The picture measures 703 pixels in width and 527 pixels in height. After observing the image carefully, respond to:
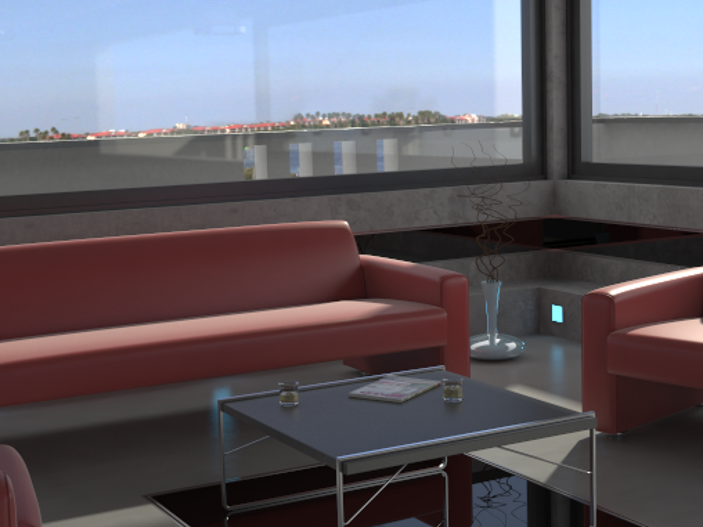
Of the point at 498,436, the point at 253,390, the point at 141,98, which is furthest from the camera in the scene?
the point at 141,98

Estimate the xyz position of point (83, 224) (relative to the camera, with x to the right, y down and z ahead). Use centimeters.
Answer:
(-150, -22, 683)

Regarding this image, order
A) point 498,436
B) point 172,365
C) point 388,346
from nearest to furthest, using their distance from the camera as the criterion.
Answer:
point 498,436, point 172,365, point 388,346

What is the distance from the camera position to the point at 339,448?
13.0 ft

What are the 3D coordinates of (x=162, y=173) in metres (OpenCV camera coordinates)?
(-1.11, -0.53, 7.19)

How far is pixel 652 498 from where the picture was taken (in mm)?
4722

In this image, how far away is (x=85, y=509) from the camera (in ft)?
15.5

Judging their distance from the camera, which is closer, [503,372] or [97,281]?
[97,281]

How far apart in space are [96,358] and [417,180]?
3.35 m

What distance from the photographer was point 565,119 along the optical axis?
844 centimetres

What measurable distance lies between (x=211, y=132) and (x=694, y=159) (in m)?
2.94

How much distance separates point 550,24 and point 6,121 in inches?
147

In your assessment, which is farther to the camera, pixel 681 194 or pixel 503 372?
pixel 681 194

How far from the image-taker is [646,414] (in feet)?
18.5

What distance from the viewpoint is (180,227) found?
712 cm

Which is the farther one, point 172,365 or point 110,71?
point 110,71

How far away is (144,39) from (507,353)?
9.13 feet

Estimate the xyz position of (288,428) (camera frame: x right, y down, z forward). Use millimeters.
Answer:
(-218, 566, 4227)

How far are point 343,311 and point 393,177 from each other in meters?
2.12

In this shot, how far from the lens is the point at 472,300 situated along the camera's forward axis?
7.81 meters

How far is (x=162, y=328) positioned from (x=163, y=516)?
1245 millimetres

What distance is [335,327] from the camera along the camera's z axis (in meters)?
5.75

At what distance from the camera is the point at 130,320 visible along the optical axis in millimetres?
6071
